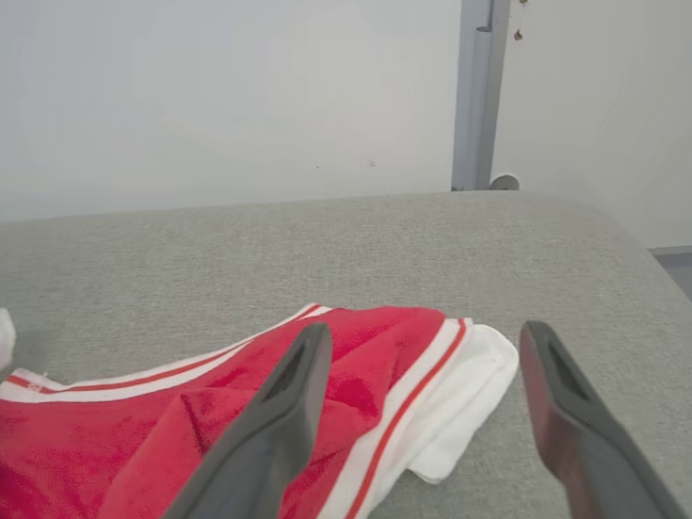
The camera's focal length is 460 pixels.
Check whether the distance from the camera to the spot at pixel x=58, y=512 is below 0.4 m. yes
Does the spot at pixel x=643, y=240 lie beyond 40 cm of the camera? yes
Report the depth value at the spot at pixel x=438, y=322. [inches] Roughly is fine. approx. 9 in
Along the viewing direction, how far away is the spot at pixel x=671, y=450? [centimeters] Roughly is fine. approx. 21 cm
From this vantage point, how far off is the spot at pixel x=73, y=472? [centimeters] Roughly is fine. approx. 21 cm
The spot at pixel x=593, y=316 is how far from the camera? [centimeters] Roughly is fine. approx. 28 cm
